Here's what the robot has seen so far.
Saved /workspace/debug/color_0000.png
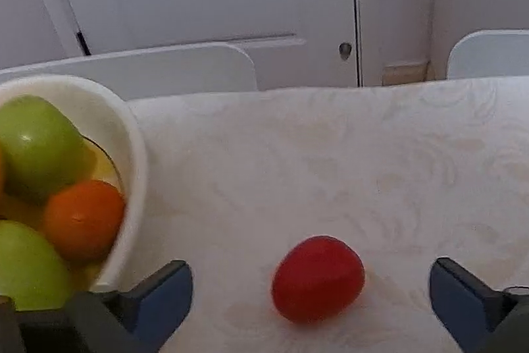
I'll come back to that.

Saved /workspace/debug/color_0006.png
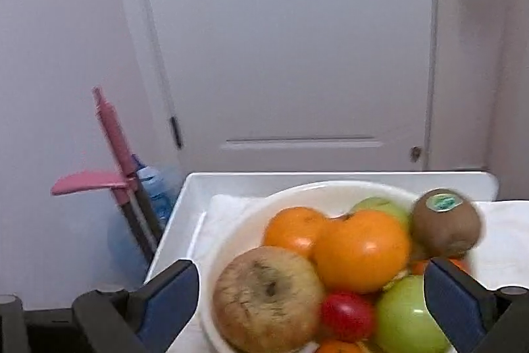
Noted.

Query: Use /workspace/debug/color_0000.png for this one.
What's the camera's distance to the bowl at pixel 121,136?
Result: 22.5 cm
